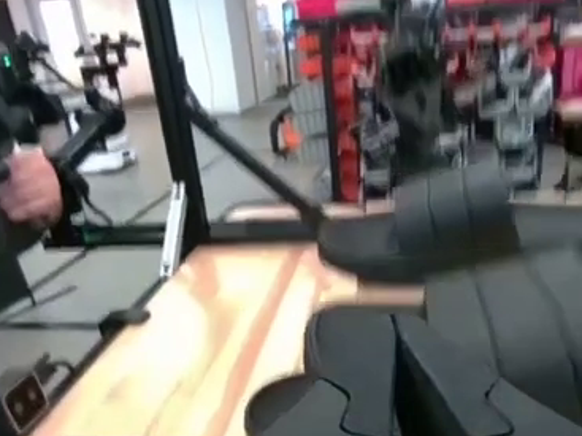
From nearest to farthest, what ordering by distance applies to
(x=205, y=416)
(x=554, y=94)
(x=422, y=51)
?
(x=205, y=416), (x=422, y=51), (x=554, y=94)

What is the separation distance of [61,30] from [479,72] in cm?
396.6

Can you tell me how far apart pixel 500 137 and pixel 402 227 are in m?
1.961

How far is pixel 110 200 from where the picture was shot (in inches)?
140.36

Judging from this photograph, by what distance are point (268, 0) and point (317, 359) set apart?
505.0 centimetres

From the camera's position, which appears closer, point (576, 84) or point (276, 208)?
point (276, 208)

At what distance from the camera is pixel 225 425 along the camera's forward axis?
443 mm

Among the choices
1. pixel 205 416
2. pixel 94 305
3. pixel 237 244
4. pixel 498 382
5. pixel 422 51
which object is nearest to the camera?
pixel 498 382

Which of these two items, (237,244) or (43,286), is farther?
(43,286)

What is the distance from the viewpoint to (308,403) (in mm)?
65

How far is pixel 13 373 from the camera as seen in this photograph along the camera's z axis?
47.1 cm

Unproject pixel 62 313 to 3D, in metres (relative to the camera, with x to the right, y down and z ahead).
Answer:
(-1.012, 0.429, 2.364)

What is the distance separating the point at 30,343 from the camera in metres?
2.149

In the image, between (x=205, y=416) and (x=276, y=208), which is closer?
(x=205, y=416)

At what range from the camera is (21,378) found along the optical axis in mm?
462

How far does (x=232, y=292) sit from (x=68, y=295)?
2112mm

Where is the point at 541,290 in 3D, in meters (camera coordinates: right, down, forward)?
(0.105, 0.031, 0.203)

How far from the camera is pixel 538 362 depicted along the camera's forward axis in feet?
0.550

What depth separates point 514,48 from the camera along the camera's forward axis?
195.7 centimetres

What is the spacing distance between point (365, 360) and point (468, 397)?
0.018 m

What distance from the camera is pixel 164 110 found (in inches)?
30.16

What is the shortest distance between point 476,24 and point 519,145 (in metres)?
0.514

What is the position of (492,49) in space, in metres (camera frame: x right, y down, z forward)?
(0.798, -0.663, 1.980)
